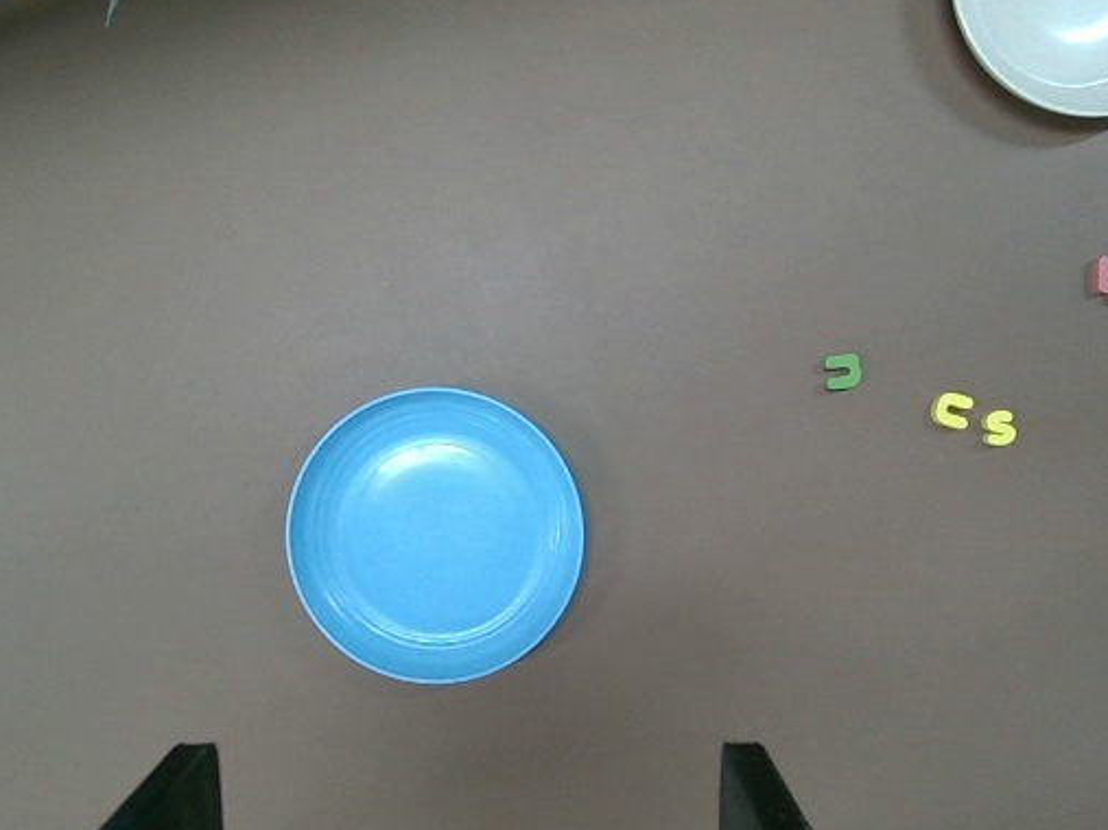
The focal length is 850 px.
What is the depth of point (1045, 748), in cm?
59.4
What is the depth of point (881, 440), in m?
0.590
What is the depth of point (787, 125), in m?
0.585
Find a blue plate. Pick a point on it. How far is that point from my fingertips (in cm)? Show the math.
Where the fingertips would meet: at (473, 759), depth: about 16.4 cm
Blue plate: at (435, 512), depth: about 58.0 cm
Ahead = object depth - fingertip depth = 58.0 - 16.4 = 41.6 cm
Right of the fingertips: about -5.2 cm
Down from the fingertips: about -1.3 cm
Distance = sqrt(ahead^2 + right^2 + down^2) = sqrt(41.6^2 + (-5.2)^2 + (-1.3)^2) = 41.9 cm
